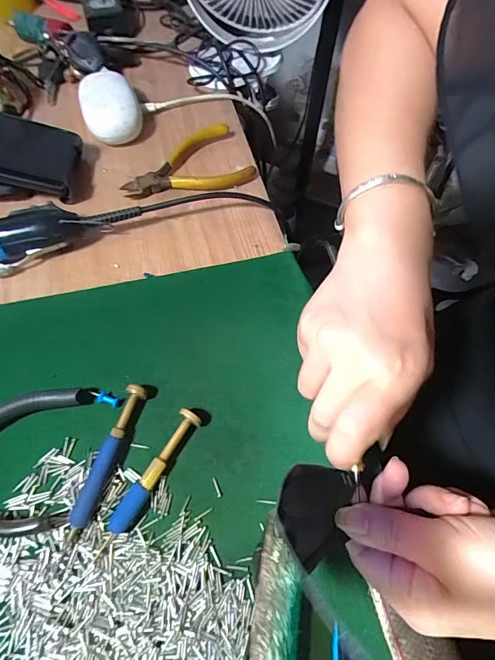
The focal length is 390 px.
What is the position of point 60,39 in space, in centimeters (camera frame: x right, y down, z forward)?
(-20.6, -32.0, 42.9)

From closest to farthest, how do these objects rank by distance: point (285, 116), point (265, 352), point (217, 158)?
point (265, 352), point (217, 158), point (285, 116)

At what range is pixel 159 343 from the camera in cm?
28.5

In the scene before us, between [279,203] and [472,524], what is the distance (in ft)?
3.89

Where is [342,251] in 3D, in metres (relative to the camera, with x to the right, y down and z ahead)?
(0.056, -0.046, 0.229)

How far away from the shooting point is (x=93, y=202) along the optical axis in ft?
1.18

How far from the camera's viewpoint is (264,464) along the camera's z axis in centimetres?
24.7

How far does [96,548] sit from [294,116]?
57.74 inches

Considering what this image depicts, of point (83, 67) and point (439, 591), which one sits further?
point (83, 67)

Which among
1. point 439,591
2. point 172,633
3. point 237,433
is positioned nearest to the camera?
point 439,591

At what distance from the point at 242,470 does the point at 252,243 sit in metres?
0.18

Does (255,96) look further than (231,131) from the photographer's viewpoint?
Yes

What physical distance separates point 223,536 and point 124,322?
0.532 ft

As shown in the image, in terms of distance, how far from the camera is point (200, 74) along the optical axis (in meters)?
0.44

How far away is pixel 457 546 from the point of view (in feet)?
0.57

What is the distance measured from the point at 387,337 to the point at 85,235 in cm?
26.0

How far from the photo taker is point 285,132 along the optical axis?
1.43 metres

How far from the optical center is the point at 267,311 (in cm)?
29.8

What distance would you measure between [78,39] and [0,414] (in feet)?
1.34

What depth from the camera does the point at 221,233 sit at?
1.122ft

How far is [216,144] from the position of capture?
0.39 meters

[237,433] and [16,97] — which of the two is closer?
[237,433]

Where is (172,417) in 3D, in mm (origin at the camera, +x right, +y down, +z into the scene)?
(-50, 58, 260)
